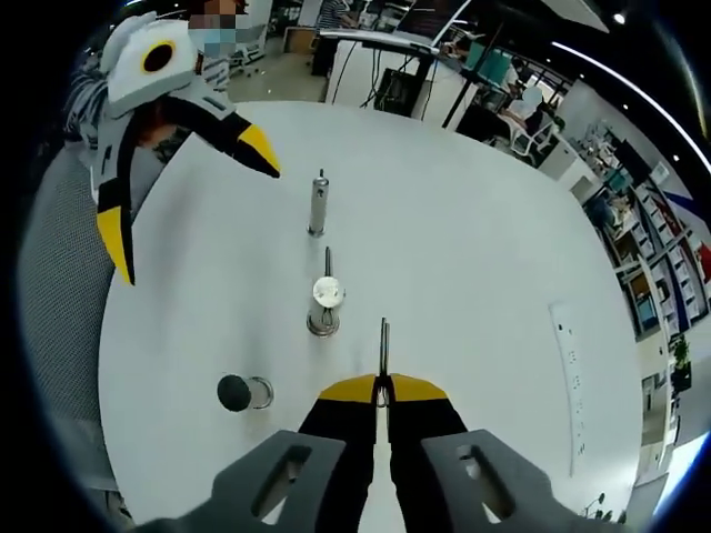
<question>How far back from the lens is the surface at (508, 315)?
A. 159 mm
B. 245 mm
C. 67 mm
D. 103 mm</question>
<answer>B</answer>
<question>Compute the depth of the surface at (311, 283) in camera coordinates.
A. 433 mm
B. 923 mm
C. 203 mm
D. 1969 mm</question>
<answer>C</answer>
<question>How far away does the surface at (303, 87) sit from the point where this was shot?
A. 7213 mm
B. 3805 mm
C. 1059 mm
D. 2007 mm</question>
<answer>D</answer>
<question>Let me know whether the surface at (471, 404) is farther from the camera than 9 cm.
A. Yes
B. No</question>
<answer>A</answer>
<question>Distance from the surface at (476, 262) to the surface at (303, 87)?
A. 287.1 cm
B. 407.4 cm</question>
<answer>A</answer>
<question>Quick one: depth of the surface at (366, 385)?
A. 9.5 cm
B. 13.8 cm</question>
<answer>A</answer>
